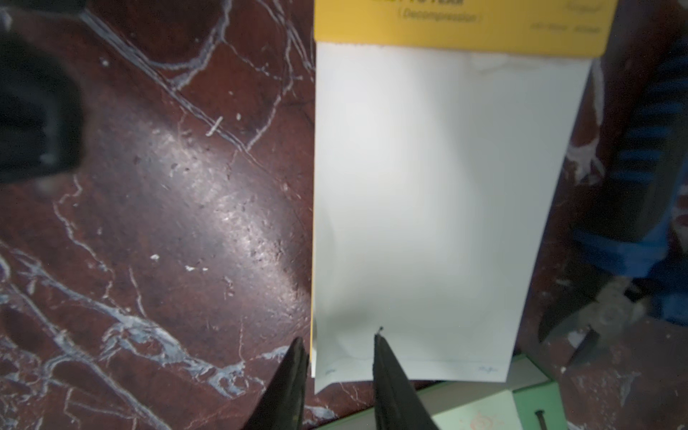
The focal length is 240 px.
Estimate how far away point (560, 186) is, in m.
0.104
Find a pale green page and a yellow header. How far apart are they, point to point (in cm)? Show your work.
Pale green page: pixel (491, 412), depth: about 11.7 cm
Yellow header: pixel (538, 27), depth: about 7.4 cm
Difference in the image plane: about 14.4 cm
Depth difference = 11.7 - 7.4 = 4.3 cm
Total distance = sqrt(difference in the image plane^2 + depth difference^2) = sqrt(14.4^2 + 4.3^2) = 15.0 cm
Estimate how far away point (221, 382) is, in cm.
12.6
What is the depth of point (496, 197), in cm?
10.0
